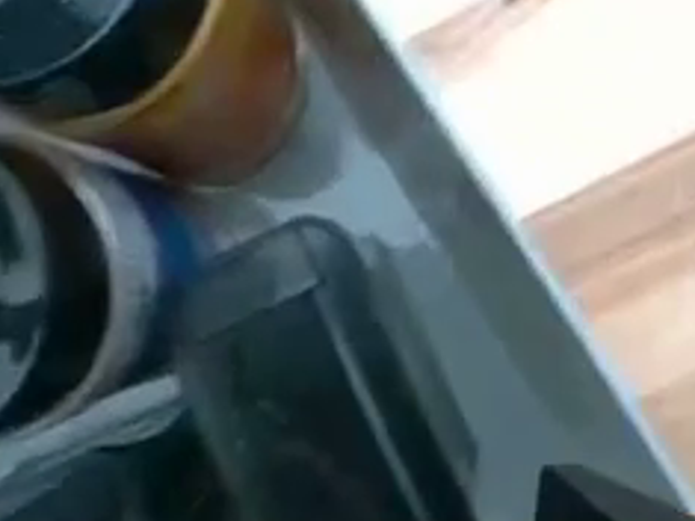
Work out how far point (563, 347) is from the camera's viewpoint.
Maybe 215 mm.
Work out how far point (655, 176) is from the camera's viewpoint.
Maybe 219 mm.
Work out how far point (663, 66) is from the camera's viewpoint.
Maybe 220 mm.
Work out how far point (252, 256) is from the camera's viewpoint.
Maybe 139 mm.
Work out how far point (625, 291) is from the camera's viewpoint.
Maybe 219 mm.
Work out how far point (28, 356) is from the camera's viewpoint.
Maybe 112 mm.
